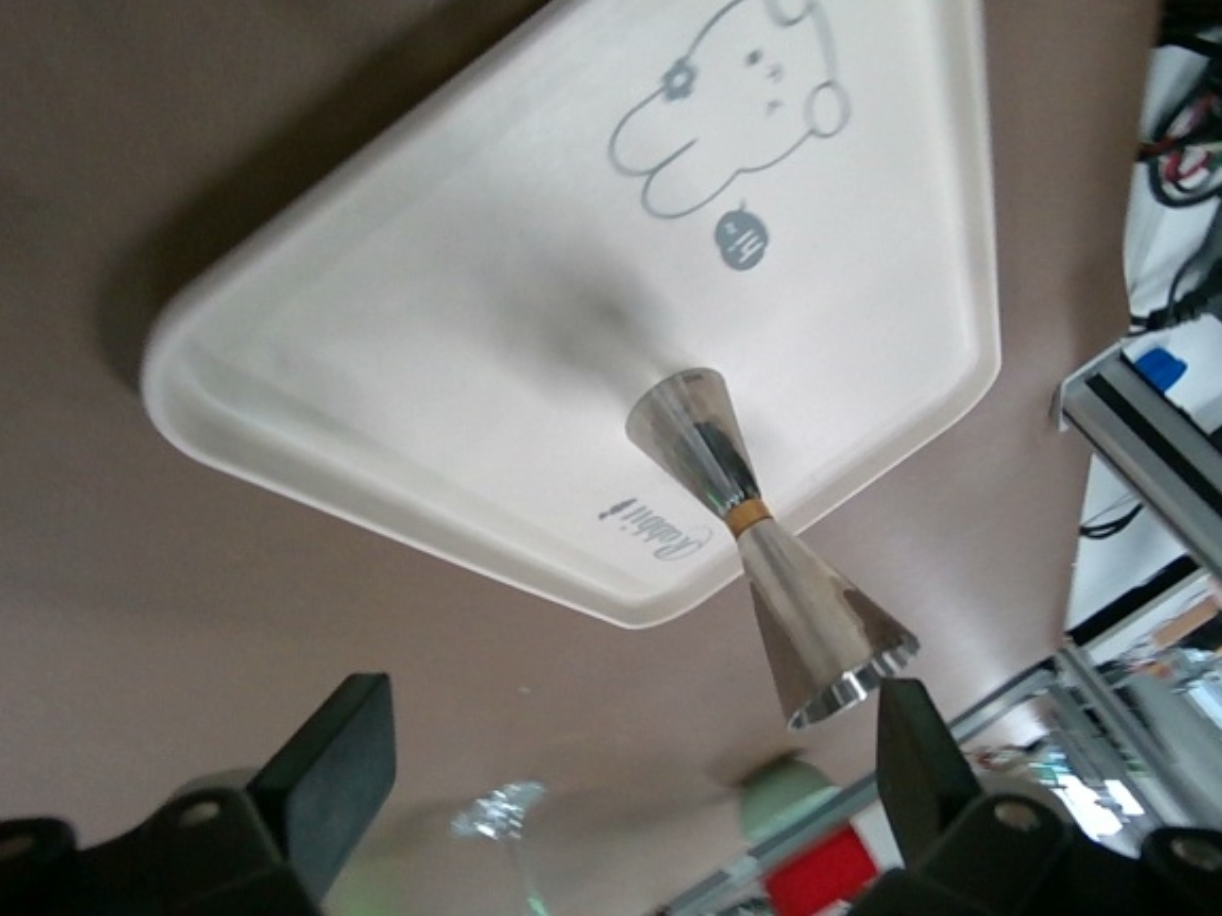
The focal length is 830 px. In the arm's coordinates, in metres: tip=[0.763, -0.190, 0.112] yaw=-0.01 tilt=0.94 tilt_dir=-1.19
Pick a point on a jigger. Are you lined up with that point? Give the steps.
Jigger: pixel (834, 645)
Going straight down, the gripper lands at: (448, 351)
Error right in the image ≈ 0.064 m
Error up in the image ≈ -0.055 m
Image right, in the arm's axes = (cos(yaw), sin(yaw)) = (cos(-0.01), sin(-0.01)) = (1.000, -0.010)
Image up, in the arm's axes = (-sin(yaw), cos(yaw)) = (0.010, 1.000)
Move = error right × image right + error up × image up = 0.064 × (1.000, -0.010) + (-0.055) × (0.010, 1.000) = (0.063, -0.056) m
Target = tip + move = (0.763, -0.190) + (0.063, -0.056) = (0.826, -0.246) m
Length of the move = √(0.063² + (-0.056)²) = 0.084 m
Lined up (within 0.02 m)? 0.084 ≥ 0.02, so no
